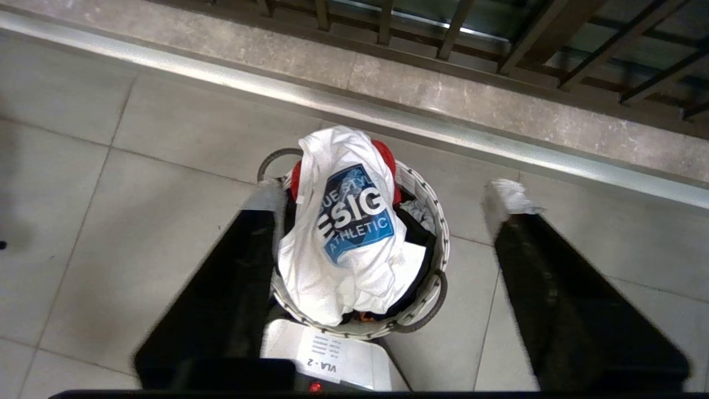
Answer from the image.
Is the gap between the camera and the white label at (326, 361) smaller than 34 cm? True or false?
false

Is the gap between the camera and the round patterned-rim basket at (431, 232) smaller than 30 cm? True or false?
false

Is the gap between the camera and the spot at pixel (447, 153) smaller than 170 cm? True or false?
true

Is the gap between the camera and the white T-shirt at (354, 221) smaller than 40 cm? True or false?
false

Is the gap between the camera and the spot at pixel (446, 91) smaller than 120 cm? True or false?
true

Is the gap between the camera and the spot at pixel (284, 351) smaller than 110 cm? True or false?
true

